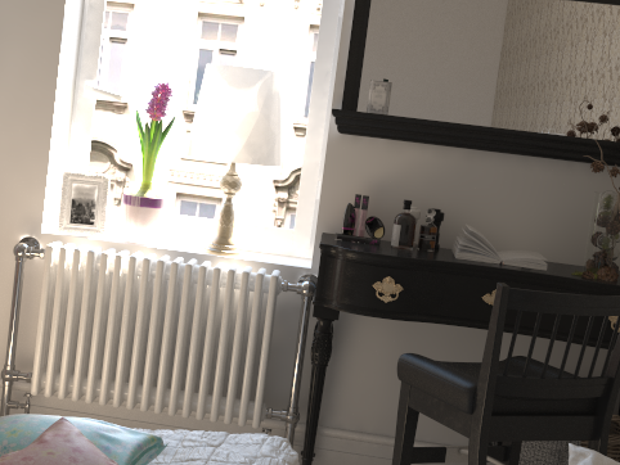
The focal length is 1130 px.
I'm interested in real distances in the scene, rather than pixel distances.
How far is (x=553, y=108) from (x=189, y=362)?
1464 millimetres

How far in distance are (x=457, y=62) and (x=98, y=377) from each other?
161cm

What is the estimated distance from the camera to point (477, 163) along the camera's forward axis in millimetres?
3834

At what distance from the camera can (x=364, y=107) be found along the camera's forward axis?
3.82 m

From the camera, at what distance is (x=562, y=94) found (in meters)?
3.80

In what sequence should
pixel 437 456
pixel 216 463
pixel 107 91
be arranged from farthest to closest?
pixel 107 91
pixel 437 456
pixel 216 463

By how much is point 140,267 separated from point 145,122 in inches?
24.4

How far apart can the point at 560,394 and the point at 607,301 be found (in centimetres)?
27

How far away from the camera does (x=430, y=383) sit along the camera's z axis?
3.05m

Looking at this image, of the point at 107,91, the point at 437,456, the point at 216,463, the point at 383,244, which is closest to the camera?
the point at 216,463

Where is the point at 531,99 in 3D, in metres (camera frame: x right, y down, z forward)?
(0.73, -0.44, 3.80)

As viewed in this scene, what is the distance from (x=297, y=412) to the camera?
3833 millimetres

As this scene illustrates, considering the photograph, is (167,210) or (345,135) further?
(167,210)

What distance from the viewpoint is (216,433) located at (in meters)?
2.34

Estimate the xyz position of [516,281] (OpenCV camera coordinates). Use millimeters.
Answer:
(618, 148, 3498)

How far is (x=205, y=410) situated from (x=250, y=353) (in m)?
0.26

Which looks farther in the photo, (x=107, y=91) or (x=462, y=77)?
(x=107, y=91)

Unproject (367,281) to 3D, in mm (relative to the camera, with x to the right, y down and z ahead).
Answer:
(170, 149, 3460)

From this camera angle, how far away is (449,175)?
3.84 meters

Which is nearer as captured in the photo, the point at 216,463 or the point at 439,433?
the point at 216,463

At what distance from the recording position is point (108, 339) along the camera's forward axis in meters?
3.77

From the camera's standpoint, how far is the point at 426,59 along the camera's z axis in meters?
3.80

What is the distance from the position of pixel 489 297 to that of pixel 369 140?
0.70 meters
